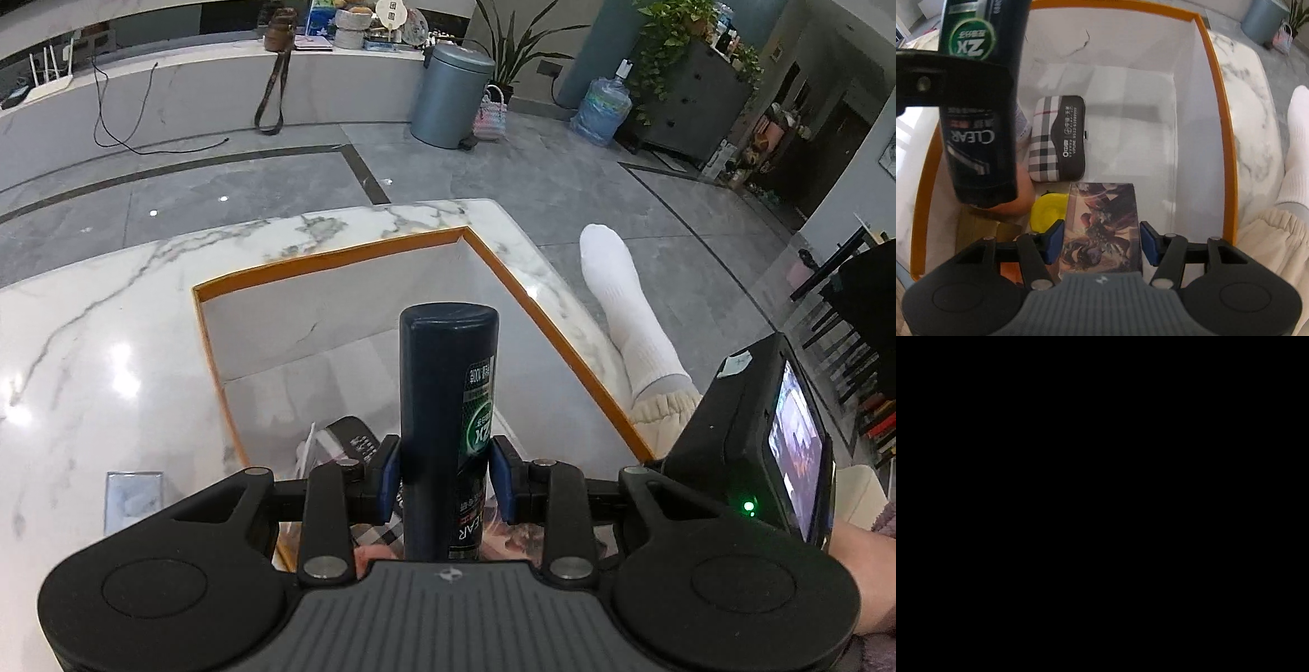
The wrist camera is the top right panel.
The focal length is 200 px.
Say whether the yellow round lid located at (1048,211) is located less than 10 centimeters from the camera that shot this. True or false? false
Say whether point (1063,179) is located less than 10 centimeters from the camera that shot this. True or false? false
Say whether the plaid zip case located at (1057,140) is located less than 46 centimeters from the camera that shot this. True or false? true
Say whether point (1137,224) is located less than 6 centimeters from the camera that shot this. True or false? false
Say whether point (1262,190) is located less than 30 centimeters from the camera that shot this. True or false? true
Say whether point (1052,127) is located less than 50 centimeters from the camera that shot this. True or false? true
